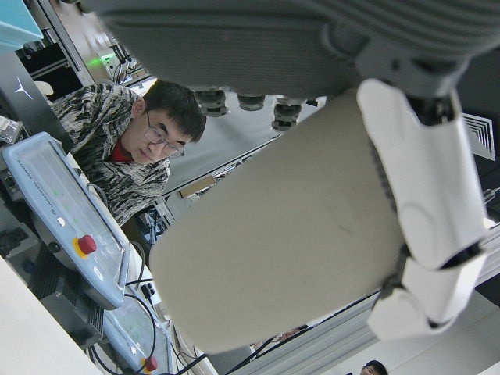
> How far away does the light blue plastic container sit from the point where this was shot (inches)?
17.0 inches
